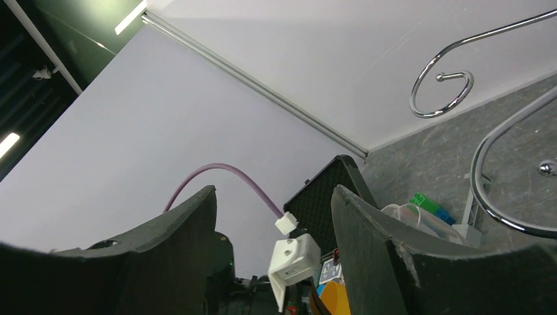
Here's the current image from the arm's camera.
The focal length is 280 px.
distance camera to the surface at (537, 146): 467 mm
the surface at (57, 84) depth from viewpoint: 2384 mm
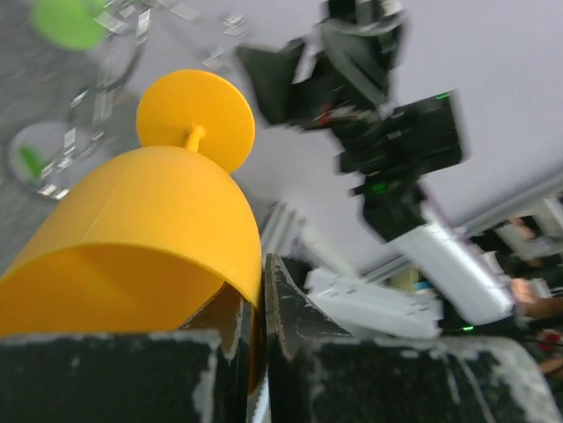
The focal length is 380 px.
distance camera to the surface at (272, 56): 318 mm
the surface at (394, 335) depth from viewpoint: 551 mm
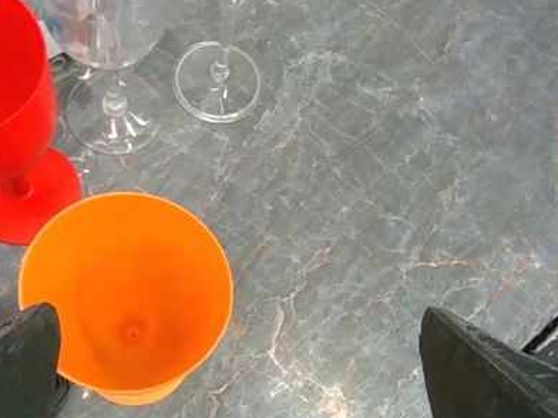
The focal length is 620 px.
distance camera to the surface at (145, 297): 319 mm
the surface at (372, 171) depth from viewpoint: 471 mm
